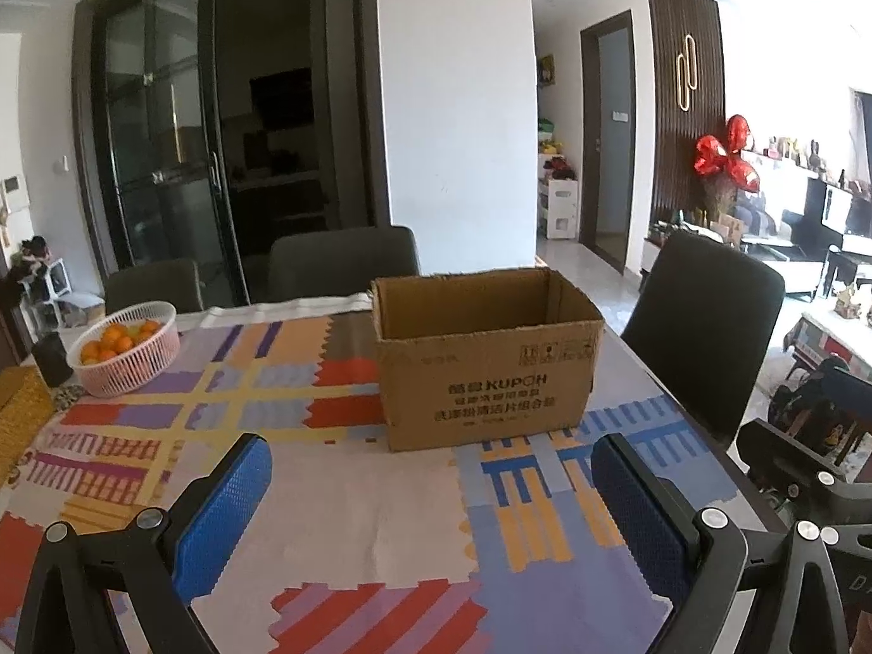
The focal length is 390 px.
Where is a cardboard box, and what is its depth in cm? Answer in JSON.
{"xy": [479, 356], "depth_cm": 36.6}
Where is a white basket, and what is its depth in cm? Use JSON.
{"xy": [117, 376], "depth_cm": 50.2}
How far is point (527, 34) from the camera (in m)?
1.178
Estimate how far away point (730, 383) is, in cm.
63.6
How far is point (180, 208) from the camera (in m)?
1.517
